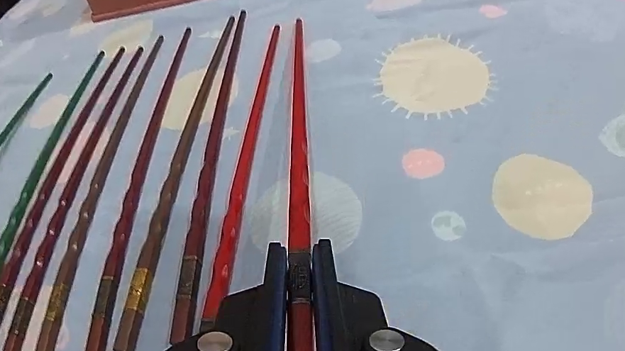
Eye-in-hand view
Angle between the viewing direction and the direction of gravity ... 40 deg
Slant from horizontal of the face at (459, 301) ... 0 deg
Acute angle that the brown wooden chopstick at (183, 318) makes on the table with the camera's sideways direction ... 80 deg
